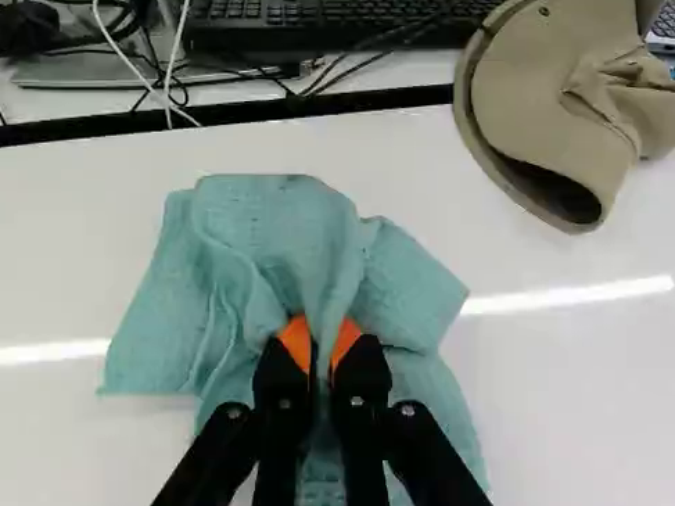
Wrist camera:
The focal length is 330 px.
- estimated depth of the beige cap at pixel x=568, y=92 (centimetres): 32.8
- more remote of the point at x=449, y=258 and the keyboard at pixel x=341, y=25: keyboard at pixel x=341, y=25
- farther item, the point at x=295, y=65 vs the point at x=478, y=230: point at x=295, y=65
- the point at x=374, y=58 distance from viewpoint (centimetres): 37.5
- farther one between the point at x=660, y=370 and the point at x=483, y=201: point at x=483, y=201
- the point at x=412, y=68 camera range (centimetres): 38.6
